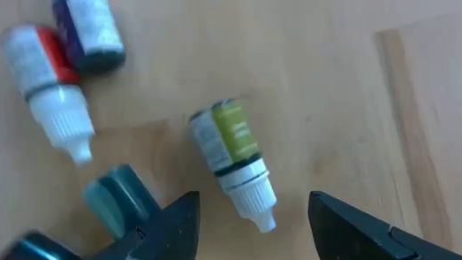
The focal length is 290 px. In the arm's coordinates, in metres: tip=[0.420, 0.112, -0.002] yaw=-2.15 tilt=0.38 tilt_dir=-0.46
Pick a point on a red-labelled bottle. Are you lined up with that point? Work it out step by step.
Red-labelled bottle: pixel (45, 88)
Going straight down, the gripper lands at: (262, 207)
Offset right in the image ≈ -0.072 m
Offset up in the image ≈ 0.041 m
Image right, in the arm's axes = (cos(yaw), sin(yaw)) = (cos(-2.15), sin(-2.15)) = (-0.547, -0.837)
Image up, in the arm's axes = (-sin(yaw), cos(yaw)) = (0.837, -0.547)
Move = offset right · image right + offset up · image up = -0.072 · (-0.547, -0.837) + 0.041 · (0.837, -0.547) = (0.074, 0.038) m
Goal = tip + move = (0.420, 0.112) + (0.074, 0.038) = (0.494, 0.150) m
Length of the move = √(0.074² + 0.038²) = 0.083 m
Lined up (within 0.02 m)? 0.083 ≥ 0.02, so no
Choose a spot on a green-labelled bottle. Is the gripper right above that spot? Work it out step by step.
Green-labelled bottle: pixel (233, 159)
Going straight down, the gripper lands at: (262, 207)
Offset right in the image ≈ -0.011 m
Offset up in the image ≈ 0.018 m
Image right, in the arm's axes = (cos(yaw), sin(yaw)) = (cos(-2.15), sin(-2.15)) = (-0.547, -0.837)
Image up, in the arm's axes = (-sin(yaw), cos(yaw)) = (0.837, -0.547)
Move = offset right · image right + offset up · image up = -0.011 · (-0.547, -0.837) + 0.018 · (0.837, -0.547) = (0.021, -0.001) m
Goal = tip + move = (0.420, 0.112) + (0.021, -0.001) = (0.441, 0.111) m
Length of the move = √(0.021² + (-0.001)²) = 0.021 m
Lined up (within 0.02 m)? 0.021 ≥ 0.02, so no
